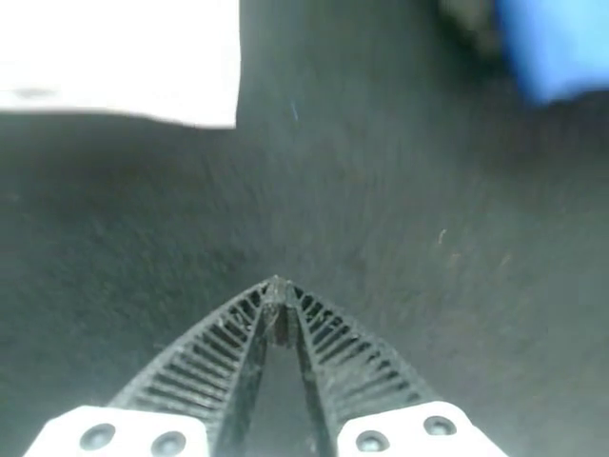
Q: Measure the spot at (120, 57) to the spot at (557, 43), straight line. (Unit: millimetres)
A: 158 mm.
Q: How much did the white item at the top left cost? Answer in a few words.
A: Can't tell from the photo.
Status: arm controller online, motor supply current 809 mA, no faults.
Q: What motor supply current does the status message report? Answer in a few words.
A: 809 mA
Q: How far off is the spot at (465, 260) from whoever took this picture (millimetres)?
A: 166 mm.
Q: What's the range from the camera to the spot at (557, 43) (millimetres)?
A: 141 mm.
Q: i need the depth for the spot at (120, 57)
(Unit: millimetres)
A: 167 mm.
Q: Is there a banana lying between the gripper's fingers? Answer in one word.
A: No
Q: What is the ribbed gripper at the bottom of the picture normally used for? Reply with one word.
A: Grasping
